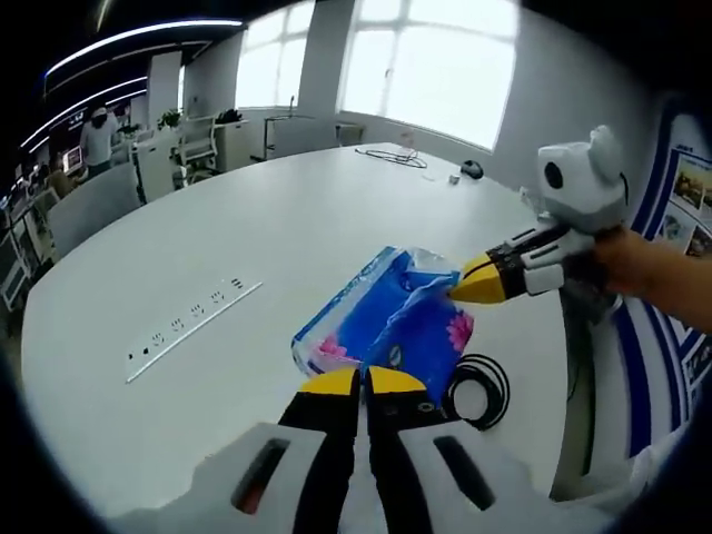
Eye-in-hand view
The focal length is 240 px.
Distance from camera to the spot at pixel <371, 155>: does it exceed 200 centimetres? Return a boolean.
false
I need to know which is nearer the camera, the spot at pixel <287, 379> or the spot at pixel <494, 130>. Tell me briefly.
Going with the spot at pixel <287, 379>.
How much is the distance from the spot at pixel <494, 130> to the spot at pixel <287, 379>? Answer in cm. Tell me briefly.
Estimated: 222.1 centimetres.
What depth does the camera see the spot at pixel <325, 256> at? Answer in cm. Tell me briefly.
Somewhere near 44.1 centimetres.
distance from camera to the spot at pixel <218, 376>? Answer in cm. Tell me briefly.
22.5 centimetres.
